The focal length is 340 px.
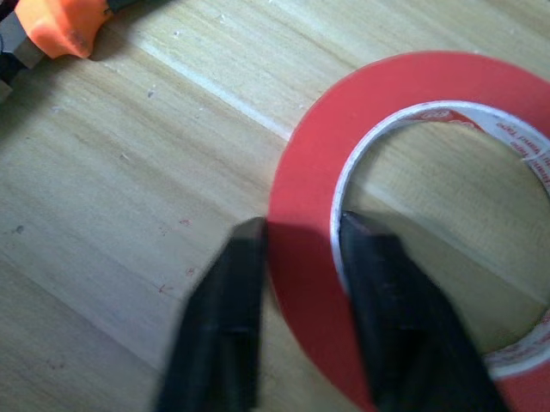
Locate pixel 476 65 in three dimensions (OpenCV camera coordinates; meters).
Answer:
(0.064, -0.043, 0.103)

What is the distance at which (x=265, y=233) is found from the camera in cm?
9.1

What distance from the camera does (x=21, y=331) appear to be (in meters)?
0.101

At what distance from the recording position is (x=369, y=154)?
11.3 cm

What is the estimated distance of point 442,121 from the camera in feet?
0.370

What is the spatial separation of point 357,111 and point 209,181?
0.167 feet

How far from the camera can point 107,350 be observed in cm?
10.1

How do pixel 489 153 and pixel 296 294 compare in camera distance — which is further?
pixel 489 153

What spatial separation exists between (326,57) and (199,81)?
0.149 ft

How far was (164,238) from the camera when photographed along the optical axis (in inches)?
4.20

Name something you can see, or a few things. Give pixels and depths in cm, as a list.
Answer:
- red-orange tape [412, 85]: 10.3 cm

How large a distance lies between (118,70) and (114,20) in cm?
1.9

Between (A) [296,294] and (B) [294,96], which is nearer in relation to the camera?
(A) [296,294]

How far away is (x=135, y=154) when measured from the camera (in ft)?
0.363

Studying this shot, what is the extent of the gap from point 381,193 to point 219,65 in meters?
0.070

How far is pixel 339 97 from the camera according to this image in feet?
0.333

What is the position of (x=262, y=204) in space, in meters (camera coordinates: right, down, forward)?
(-0.002, 0.000, 0.111)
